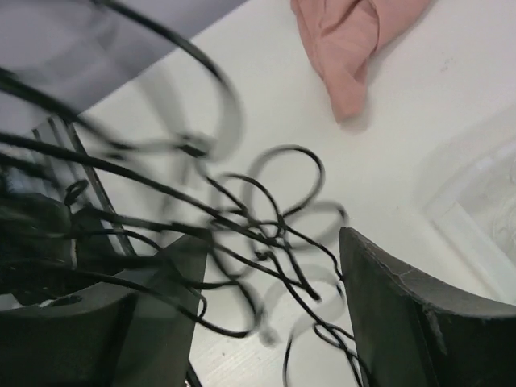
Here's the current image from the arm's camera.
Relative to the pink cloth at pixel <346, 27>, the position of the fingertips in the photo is lower.
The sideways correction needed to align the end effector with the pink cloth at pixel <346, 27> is 0.096 meters to the right.
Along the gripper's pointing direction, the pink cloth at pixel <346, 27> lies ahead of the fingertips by 0.380 meters.
